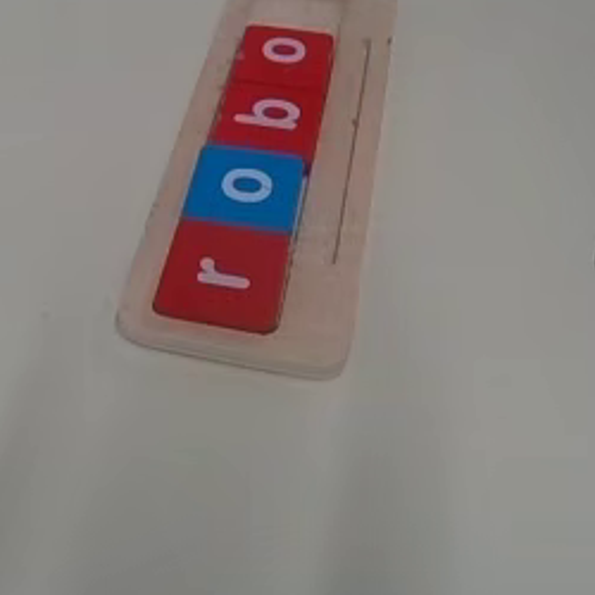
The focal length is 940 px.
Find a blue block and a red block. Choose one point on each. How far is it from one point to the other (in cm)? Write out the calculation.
Blue block: at (241, 186), depth ≈ 23.7 cm
Red block: at (224, 274), depth ≈ 21.8 cm
Offset in the image plane ≈ 2.1 cm
Depth offset = 23.7 − 21.8 = 1.9 cm
Distance = √(offset in the image plane² + depth offset²) = √(2.1² + 1.9²) = 2.8 cm
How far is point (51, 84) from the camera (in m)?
0.279
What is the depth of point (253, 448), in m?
0.195
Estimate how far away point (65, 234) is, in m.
0.238
